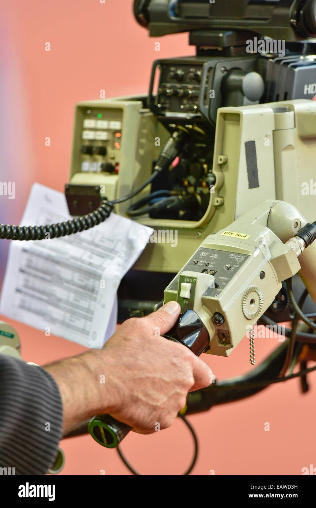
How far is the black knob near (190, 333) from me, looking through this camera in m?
about 0.757 m

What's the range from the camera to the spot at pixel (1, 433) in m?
about 0.656 m

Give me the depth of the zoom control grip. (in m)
about 0.753 m

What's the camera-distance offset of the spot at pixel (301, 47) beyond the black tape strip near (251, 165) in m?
about 0.151 m

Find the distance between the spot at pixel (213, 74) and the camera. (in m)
about 0.985 m

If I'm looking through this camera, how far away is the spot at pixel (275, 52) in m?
about 1.038 m

